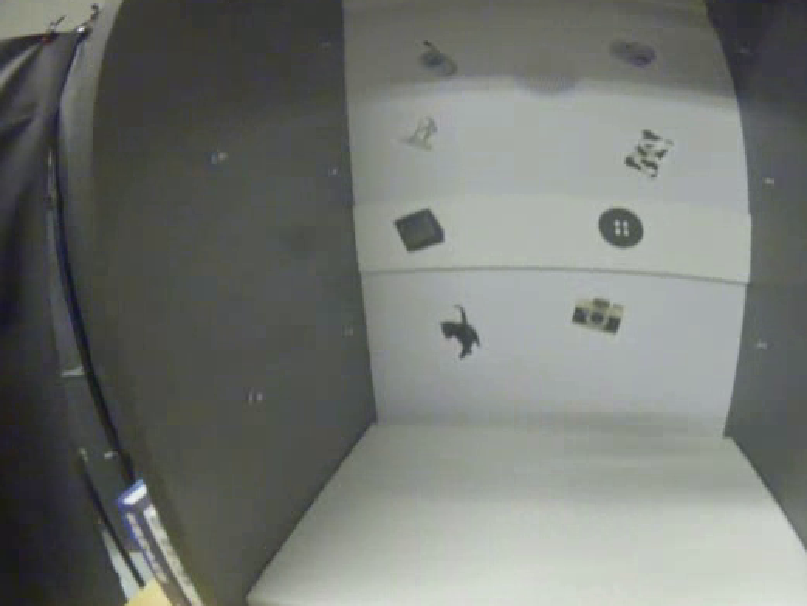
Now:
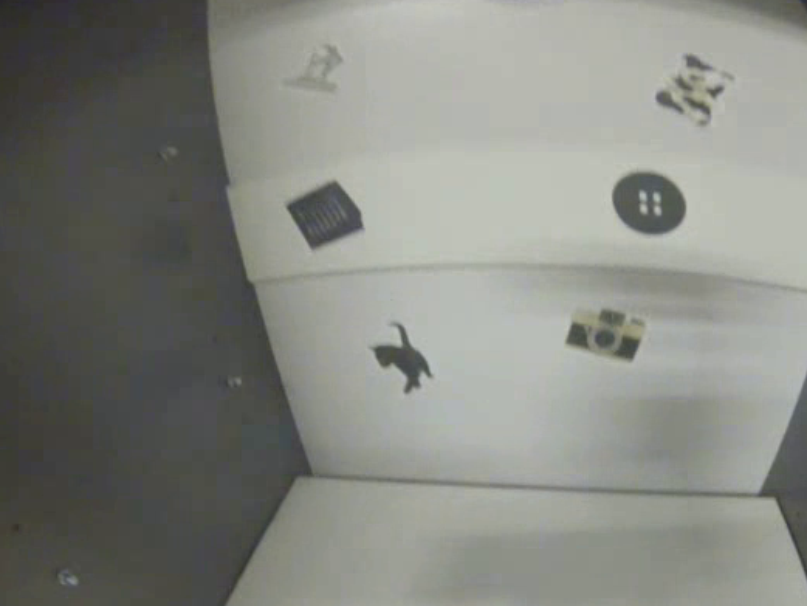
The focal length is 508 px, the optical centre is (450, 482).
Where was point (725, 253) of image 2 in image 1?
[672, 259]
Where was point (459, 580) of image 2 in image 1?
[500, 465]
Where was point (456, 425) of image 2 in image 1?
[494, 380]
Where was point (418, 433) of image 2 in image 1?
[467, 386]
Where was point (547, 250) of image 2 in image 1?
[558, 258]
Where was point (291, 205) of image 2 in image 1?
[397, 222]
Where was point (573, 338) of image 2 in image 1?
[576, 318]
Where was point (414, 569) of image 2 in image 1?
[467, 460]
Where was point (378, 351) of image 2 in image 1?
[444, 326]
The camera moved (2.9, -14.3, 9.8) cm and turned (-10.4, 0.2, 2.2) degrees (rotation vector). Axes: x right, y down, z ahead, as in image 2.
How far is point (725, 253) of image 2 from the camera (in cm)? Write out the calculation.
Match in image 1: (672, 259)
Lens distortion: too large to triangulate
Depth ≈ 21.4 cm
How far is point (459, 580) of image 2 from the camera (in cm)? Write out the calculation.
Match in image 1: (500, 465)
Lens distortion: too large to triangulate
Depth ≈ 26.5 cm
